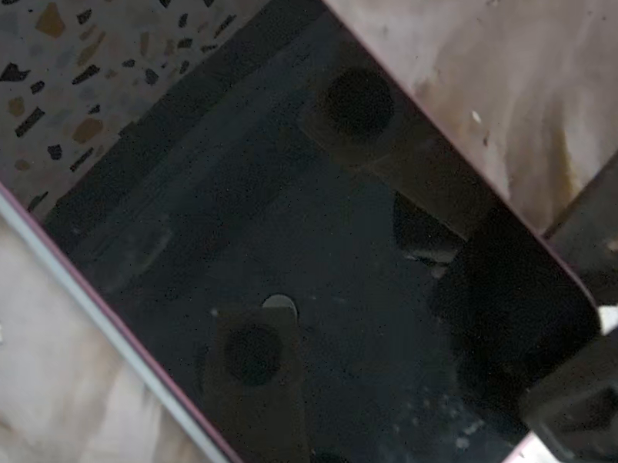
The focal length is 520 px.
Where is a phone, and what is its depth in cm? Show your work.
Pixel: (329, 298)
Endpoints: (88, 313), (374, 60)
Span in the image = √((374 - 88)² + (313 - 60)²) = 382 px
Real span ≈ 7.7 cm
Distance = focal length × real span / span in the image = 520 × 7.7 / 382 = 10.5 cm
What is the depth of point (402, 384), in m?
0.10
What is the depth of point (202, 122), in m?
0.11
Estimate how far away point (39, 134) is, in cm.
10.4
